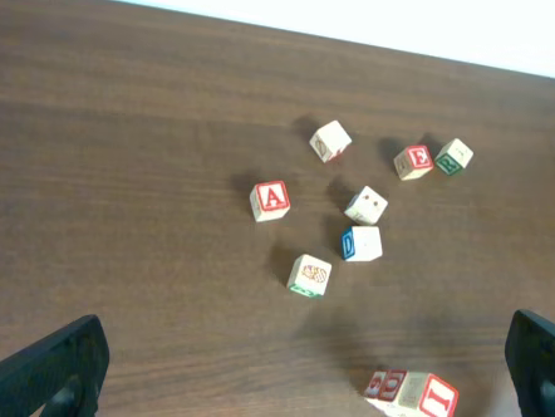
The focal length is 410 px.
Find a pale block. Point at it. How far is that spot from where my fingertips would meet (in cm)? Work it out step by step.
Where the fingertips would meet: at (305, 336), depth ≈ 9.5 cm
Pale block: at (329, 141), depth ≈ 45.6 cm
Ahead = object depth - fingertip depth = 45.6 - 9.5 = 36.1 cm
Right of the fingertips ≈ 2.3 cm
Down from the fingertips ≈ -9.0 cm
Distance = sqrt(ahead^2 + right^2 + down^2) = sqrt(36.1^2 + 2.3^2 + (-9.0)^2) = 37.3 cm
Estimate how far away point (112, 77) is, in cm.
43.4
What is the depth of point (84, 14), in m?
0.451
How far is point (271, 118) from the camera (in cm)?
47.9
